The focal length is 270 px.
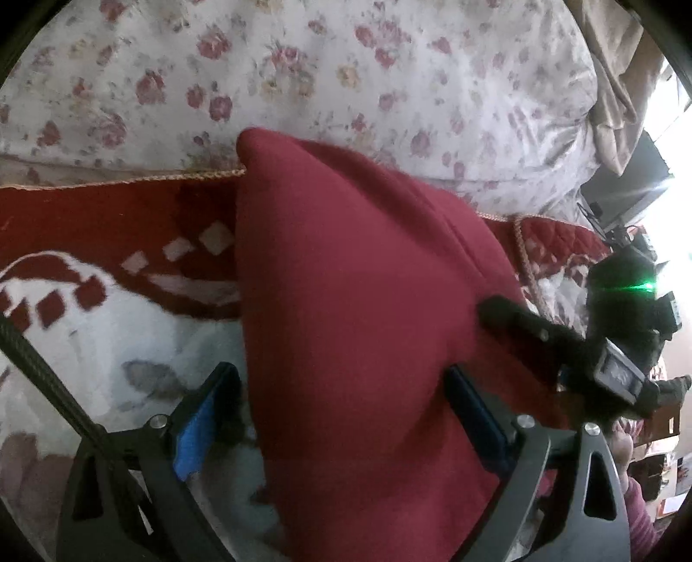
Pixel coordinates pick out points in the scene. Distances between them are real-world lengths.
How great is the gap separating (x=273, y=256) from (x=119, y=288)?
0.10m

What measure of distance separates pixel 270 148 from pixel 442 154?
0.693 ft

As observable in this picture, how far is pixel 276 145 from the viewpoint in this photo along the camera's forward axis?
13.4 cm

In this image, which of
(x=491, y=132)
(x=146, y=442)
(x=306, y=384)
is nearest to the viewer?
(x=146, y=442)

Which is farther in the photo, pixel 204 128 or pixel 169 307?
pixel 204 128

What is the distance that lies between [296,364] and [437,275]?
0.09 m

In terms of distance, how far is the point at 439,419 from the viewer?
0.10 m

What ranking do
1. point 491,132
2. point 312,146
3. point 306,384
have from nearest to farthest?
point 306,384 < point 312,146 < point 491,132

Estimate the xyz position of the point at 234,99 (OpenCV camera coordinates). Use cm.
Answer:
(-8.5, -14.9, 15.7)

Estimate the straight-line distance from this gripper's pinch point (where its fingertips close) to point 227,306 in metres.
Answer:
0.07

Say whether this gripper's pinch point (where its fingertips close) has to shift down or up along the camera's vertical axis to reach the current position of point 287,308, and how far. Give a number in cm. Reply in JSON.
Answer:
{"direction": "up", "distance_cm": 2.8}

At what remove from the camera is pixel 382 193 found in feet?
0.48

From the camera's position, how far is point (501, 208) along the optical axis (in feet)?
1.16

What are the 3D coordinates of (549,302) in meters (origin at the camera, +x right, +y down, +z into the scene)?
(0.308, 0.019, 0.305)

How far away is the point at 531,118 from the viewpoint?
0.978 ft

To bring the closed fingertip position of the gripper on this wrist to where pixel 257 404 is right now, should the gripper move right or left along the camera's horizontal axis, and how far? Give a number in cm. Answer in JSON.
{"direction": "left", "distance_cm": 3.3}

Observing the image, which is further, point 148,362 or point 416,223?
point 416,223

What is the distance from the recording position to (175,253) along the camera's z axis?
0.14 m

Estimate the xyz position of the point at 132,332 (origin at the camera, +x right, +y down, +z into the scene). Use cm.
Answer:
(-10.6, 2.2, 10.3)

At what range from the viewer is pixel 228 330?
5.03 inches

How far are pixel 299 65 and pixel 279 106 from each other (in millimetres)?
42

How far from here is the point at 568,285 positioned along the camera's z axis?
12.78 inches

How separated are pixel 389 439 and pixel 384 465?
11mm

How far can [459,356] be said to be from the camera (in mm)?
119

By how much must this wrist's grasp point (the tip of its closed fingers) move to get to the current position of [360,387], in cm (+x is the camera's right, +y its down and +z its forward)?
(0.7, 0.1, -4.0)

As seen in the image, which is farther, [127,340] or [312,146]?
[312,146]

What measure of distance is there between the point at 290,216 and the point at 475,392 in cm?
10.4
